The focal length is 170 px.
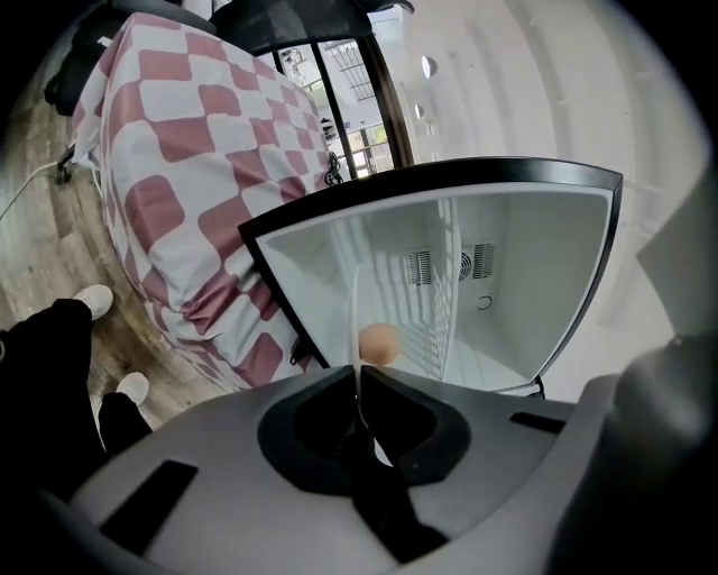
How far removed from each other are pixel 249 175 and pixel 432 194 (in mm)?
265

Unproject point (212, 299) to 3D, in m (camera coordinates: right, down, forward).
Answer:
(-0.163, 0.014, 0.154)

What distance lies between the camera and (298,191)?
1.077ft

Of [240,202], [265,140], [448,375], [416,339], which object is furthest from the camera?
[416,339]

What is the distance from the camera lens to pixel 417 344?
0.41m

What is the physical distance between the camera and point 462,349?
355 mm

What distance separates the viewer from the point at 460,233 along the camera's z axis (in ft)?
1.02

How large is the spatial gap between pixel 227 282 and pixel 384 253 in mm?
302

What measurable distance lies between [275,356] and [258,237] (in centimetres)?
17.8

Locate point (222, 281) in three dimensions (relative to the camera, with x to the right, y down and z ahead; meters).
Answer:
(-0.161, -0.006, 0.168)

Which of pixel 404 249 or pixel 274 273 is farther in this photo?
pixel 404 249

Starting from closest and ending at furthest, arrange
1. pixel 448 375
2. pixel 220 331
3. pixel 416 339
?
pixel 220 331, pixel 448 375, pixel 416 339

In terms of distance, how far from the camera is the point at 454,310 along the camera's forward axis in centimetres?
20.1

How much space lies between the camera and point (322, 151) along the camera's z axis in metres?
0.46

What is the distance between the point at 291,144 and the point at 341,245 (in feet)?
0.89

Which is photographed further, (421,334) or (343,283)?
(421,334)

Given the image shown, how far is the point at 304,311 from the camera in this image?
0.24 metres

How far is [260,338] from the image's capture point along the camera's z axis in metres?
0.22

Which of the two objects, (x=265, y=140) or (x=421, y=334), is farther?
(x=421, y=334)

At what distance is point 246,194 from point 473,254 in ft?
1.45

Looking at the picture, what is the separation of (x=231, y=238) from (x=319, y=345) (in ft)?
0.68

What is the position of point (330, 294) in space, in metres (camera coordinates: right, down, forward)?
(-0.054, 0.016, 0.317)

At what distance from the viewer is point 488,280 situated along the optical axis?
350 mm
